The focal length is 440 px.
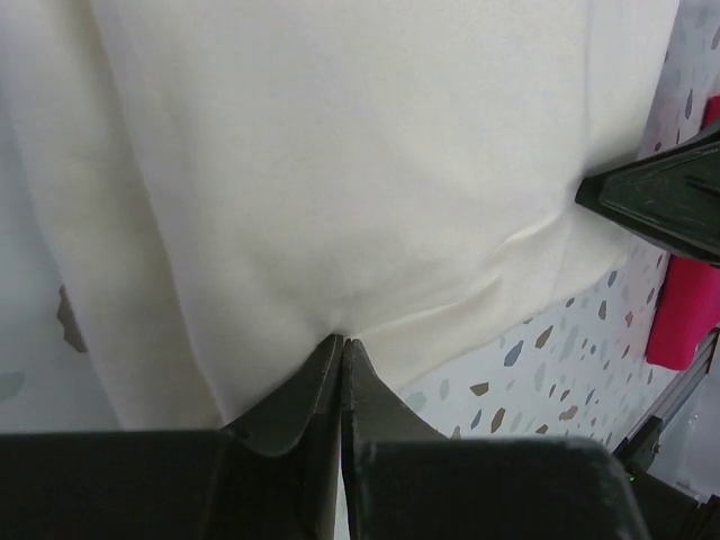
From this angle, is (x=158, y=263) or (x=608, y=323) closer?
(x=158, y=263)

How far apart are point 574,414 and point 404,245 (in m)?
0.259

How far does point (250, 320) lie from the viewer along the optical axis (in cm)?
13.1

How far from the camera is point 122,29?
0.091 m

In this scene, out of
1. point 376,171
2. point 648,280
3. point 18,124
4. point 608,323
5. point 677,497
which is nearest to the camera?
point 18,124

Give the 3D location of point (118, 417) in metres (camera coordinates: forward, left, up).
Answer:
(0.117, 0.067, -0.039)

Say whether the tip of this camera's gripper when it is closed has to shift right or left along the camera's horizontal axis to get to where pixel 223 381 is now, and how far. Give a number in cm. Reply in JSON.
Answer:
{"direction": "left", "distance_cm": 3.6}

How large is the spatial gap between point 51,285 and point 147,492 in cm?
8.9

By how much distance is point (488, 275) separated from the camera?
0.204 metres

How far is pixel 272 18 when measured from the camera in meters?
0.113

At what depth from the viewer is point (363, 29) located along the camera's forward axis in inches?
5.21

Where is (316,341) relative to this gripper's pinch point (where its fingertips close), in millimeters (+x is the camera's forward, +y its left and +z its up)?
(4, 9, 1)

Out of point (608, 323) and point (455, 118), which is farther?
point (608, 323)

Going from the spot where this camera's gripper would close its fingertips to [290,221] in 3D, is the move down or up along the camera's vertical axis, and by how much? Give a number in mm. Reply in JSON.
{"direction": "up", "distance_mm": 40}

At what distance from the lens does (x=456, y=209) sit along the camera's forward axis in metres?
0.179

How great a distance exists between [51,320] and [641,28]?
0.288 m

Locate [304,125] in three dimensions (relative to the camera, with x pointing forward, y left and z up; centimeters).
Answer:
(13.0, 1.9, 4.4)

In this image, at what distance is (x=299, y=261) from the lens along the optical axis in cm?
14.0

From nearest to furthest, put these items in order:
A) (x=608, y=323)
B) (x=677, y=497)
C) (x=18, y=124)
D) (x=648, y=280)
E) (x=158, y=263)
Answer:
(x=18, y=124)
(x=158, y=263)
(x=608, y=323)
(x=648, y=280)
(x=677, y=497)

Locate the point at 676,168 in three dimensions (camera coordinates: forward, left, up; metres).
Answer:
(0.198, -0.141, 0.048)

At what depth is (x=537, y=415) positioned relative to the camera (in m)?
0.293

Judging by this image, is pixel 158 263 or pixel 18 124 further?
pixel 158 263

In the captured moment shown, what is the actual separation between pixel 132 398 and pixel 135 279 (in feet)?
0.111

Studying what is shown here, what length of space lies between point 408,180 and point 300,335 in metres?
0.068

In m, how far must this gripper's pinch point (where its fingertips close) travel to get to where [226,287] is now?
0.045

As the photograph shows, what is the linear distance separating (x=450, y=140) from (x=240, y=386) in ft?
0.384

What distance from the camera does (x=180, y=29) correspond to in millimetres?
99
